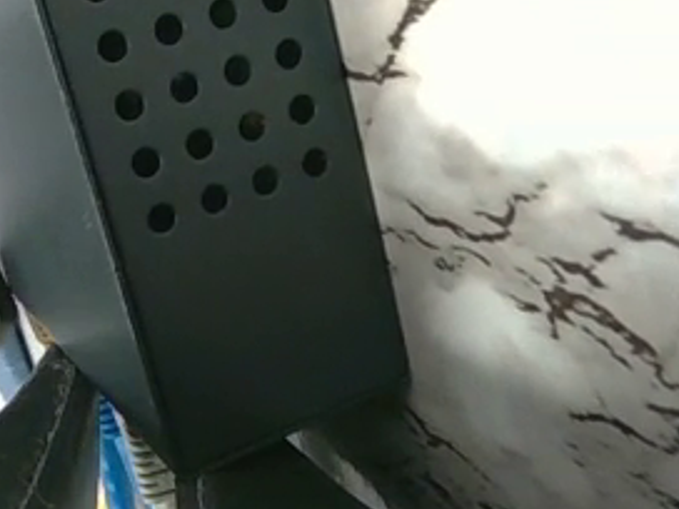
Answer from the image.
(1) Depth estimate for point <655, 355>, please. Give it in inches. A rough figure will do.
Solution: 3 inches
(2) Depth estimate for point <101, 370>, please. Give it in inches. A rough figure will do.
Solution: 4 inches
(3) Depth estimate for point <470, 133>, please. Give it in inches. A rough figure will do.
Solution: 3 inches
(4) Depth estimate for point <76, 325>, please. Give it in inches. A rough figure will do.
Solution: 4 inches
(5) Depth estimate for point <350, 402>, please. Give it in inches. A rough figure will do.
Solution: 4 inches
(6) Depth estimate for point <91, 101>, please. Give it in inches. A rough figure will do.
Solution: 3 inches
